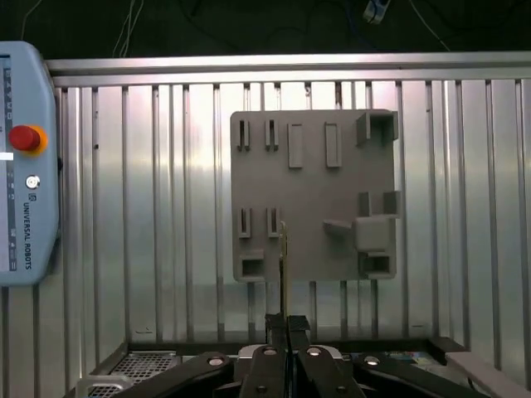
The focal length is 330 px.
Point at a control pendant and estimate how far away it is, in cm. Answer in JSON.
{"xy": [26, 207], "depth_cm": 39.0}
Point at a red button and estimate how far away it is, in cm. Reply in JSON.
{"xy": [26, 138], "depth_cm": 37.3}
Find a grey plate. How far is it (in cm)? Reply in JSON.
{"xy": [314, 165], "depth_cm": 41.8}
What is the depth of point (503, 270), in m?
0.42
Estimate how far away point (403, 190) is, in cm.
42.6
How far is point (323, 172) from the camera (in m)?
0.42
